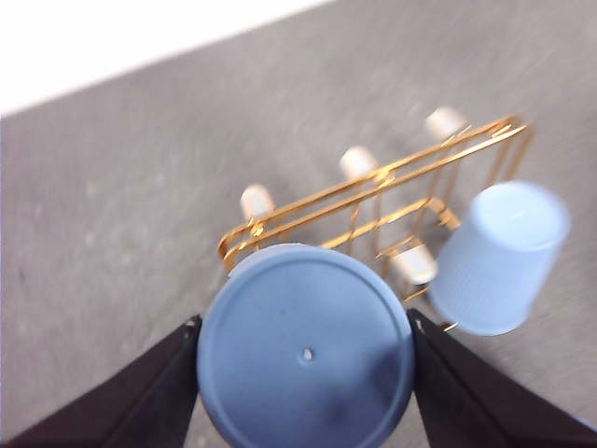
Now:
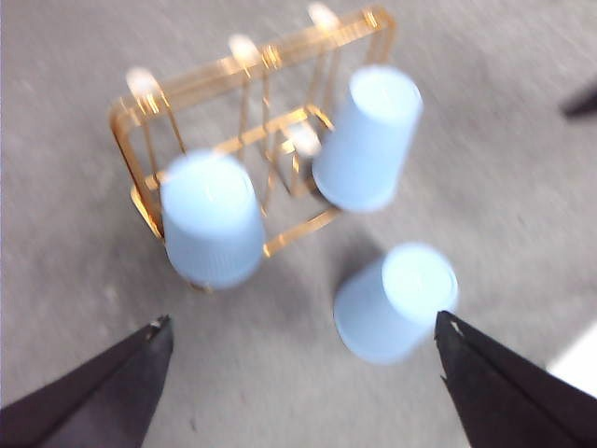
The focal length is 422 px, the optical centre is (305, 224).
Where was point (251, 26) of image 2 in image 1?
[368, 118]
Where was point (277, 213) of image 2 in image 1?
hidden
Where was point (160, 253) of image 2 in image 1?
hidden
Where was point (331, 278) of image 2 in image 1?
hidden
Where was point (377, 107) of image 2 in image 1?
[507, 232]
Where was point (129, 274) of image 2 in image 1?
hidden
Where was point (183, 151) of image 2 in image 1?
hidden
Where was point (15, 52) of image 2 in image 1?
[155, 151]
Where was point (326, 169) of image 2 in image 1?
[442, 281]
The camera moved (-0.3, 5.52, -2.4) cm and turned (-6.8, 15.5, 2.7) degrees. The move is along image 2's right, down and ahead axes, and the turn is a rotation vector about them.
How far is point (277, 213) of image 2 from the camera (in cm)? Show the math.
Match in image 1: hidden, so can't triangulate
Estimated depth ≈ 43.7 cm
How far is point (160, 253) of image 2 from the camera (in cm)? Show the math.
Match in image 1: hidden, so can't triangulate
Estimated depth ≈ 40.2 cm
